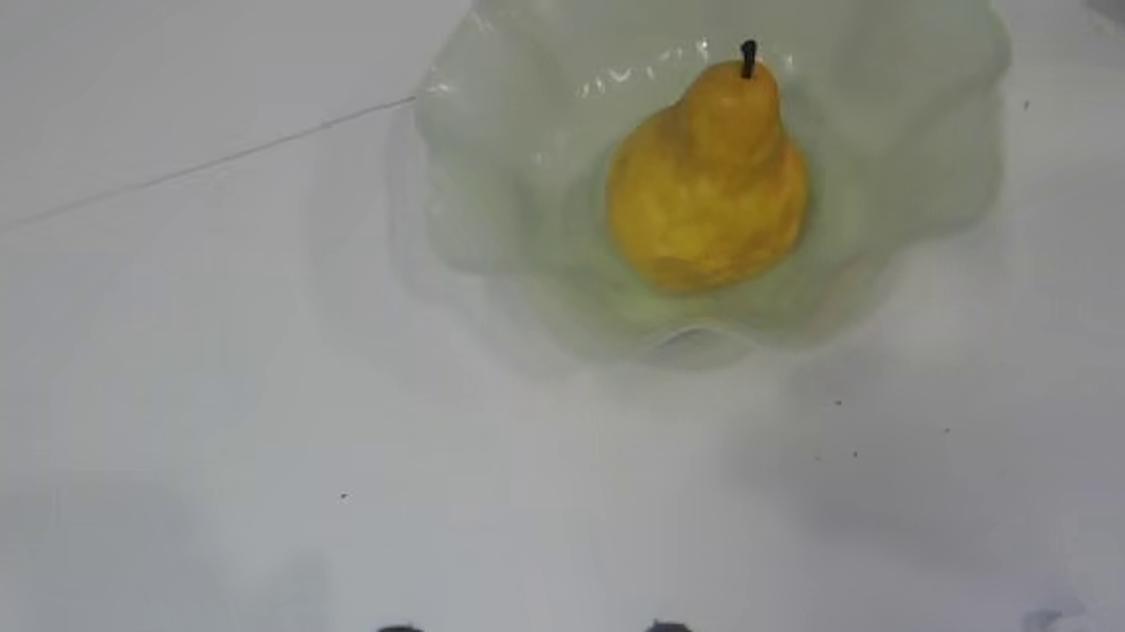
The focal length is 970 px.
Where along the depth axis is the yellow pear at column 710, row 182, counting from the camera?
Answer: 33.7 centimeters
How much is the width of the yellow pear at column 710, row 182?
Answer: 7.0 centimeters
